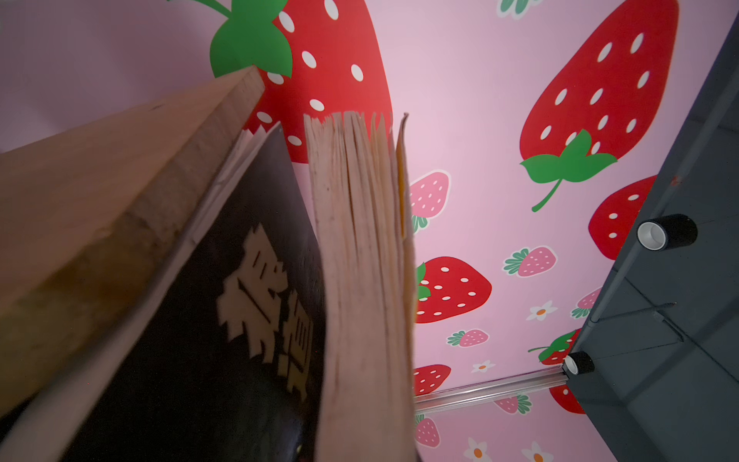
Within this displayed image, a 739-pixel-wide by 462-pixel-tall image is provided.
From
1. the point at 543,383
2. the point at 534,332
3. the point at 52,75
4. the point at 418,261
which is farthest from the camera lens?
the point at 543,383

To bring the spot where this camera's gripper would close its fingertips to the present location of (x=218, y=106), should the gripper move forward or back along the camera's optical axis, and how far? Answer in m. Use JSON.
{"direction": "forward", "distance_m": 0.021}

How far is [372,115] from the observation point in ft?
0.90

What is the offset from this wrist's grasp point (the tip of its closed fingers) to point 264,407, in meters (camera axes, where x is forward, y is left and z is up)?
(0.010, 0.039, -0.013)

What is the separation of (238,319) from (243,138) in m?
0.08

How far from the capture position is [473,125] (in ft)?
0.97

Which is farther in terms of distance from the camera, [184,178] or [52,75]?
[52,75]

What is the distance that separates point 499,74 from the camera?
268mm

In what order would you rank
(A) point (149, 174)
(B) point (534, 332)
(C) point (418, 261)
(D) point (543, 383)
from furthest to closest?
(D) point (543, 383) → (B) point (534, 332) → (C) point (418, 261) → (A) point (149, 174)

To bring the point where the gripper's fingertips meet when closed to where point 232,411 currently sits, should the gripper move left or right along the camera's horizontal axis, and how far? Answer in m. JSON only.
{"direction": "left", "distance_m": 0.043}

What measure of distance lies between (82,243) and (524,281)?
1.824ft

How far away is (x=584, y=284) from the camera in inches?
19.46

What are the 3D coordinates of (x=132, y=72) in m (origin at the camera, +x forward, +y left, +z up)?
(0.234, 0.206, 0.142)

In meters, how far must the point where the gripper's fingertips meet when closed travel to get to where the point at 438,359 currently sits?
0.59

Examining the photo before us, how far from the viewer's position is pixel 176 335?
6.8 centimetres

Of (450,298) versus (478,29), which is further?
(450,298)

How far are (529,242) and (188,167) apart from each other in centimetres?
46.8

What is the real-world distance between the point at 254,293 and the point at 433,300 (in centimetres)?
42.3

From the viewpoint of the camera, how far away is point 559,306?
53.0cm

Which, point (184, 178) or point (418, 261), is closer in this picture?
point (184, 178)

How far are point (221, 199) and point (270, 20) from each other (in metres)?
0.21

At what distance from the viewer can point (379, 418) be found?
69 millimetres

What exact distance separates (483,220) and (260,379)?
1.190 ft

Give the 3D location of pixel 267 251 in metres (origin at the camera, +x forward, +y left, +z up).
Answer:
(0.121, 0.043, -0.005)

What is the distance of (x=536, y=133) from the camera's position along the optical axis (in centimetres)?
31.0

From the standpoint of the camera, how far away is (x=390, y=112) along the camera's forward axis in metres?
0.28

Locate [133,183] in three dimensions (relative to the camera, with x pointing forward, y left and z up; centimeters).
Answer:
(7.2, 6.3, 1.5)
